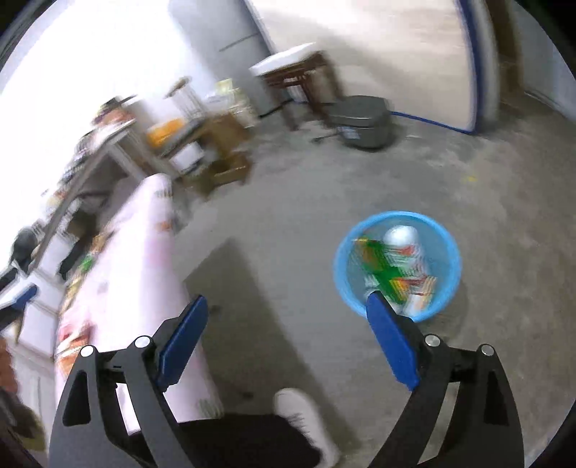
camera-to-spot at pixel column 413, row 282 distance: 43 cm.
camera-to-spot at pixel column 266, row 354 distance: 61 cm.
camera-to-spot at pixel column 225, row 389 distance: 59 cm.
camera-to-spot at pixel column 206, row 144 distance: 163 cm.
camera-to-spot at pixel column 231, row 150 distance: 158 cm.
camera-to-spot at pixel column 122, row 205 distance: 138 cm.
the spot at pixel column 247, row 281 depth from viewpoint: 82 cm.
measured distance the spot at pixel column 266, row 354 to the spot at pixel column 413, row 282: 47 cm.
